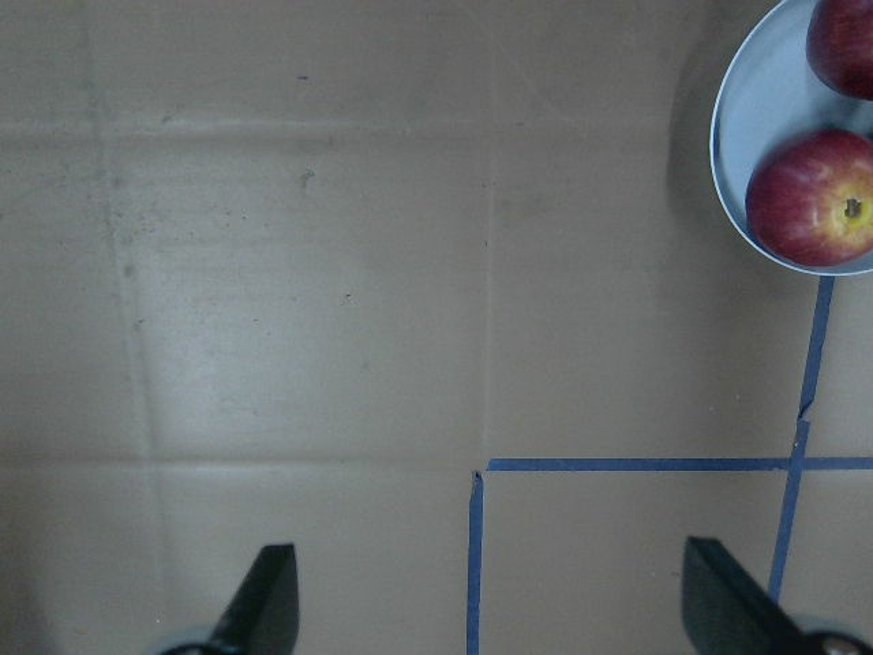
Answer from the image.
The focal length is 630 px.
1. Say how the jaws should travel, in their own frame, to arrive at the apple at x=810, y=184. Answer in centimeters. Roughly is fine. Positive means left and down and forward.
[-19, -12, 20]
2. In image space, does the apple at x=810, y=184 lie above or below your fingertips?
Above
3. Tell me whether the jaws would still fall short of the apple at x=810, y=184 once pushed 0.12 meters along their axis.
Yep
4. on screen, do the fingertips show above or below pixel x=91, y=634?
Above
